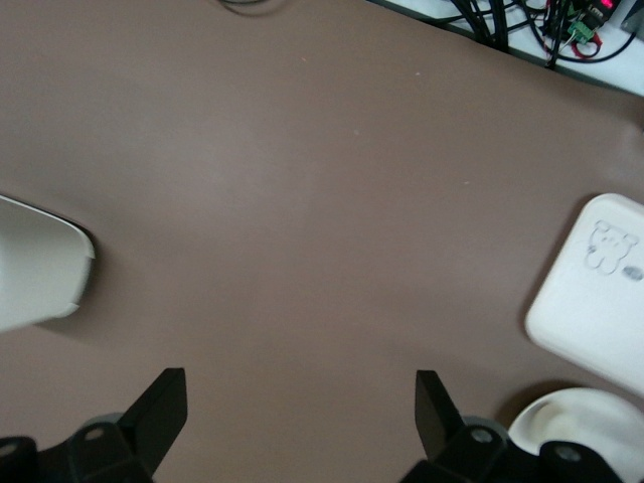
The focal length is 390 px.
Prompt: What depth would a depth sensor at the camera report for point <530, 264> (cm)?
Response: 52.2 cm.

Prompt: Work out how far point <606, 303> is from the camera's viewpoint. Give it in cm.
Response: 51.3 cm.

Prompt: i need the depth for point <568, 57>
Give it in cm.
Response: 50.6 cm.

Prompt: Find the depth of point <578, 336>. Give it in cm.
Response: 51.6 cm.

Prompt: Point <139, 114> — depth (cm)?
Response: 53.9 cm.

